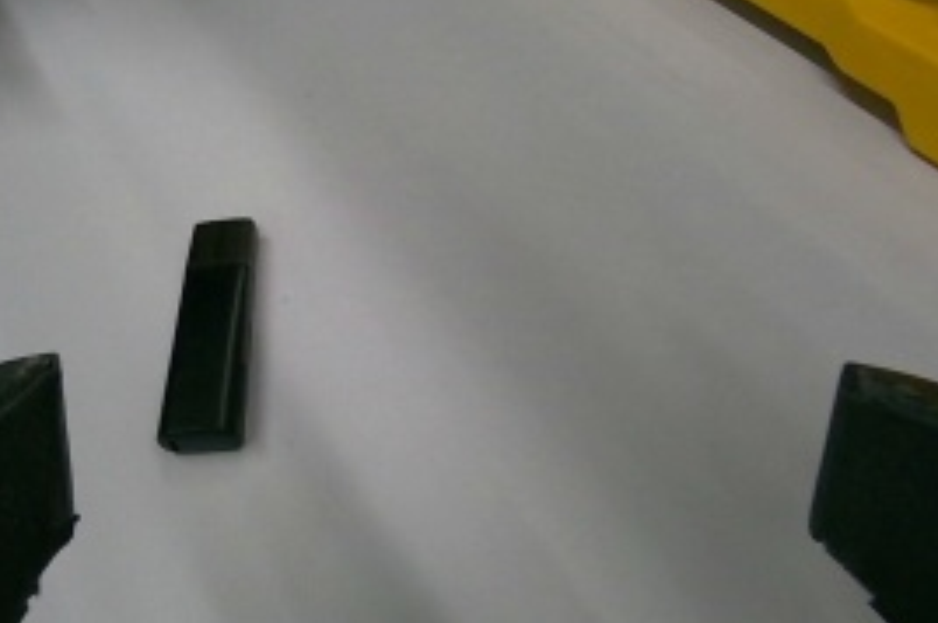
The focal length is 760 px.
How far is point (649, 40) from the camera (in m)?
0.22
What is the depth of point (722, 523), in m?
0.14
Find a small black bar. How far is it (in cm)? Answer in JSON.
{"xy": [201, 425], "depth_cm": 16.0}
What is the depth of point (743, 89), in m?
0.20
